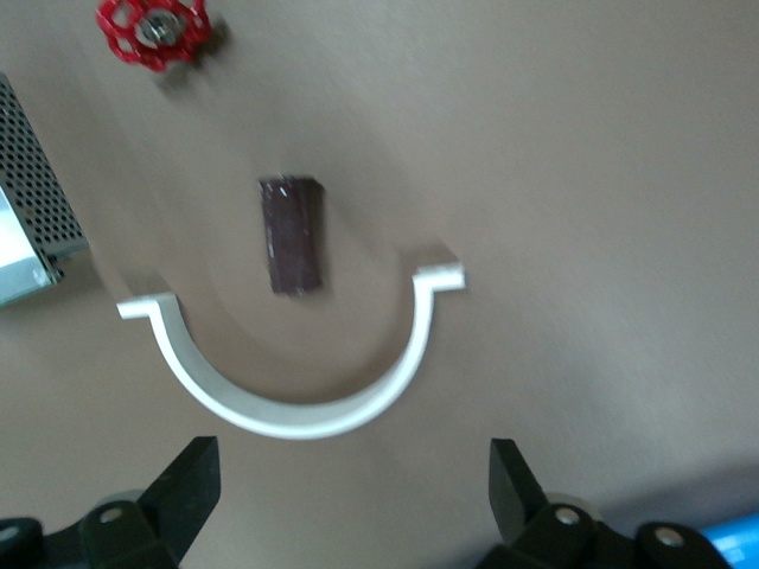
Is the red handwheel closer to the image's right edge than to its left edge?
no
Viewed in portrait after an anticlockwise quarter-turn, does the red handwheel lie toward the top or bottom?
bottom
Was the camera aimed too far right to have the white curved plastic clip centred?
yes
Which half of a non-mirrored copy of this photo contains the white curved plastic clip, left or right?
left
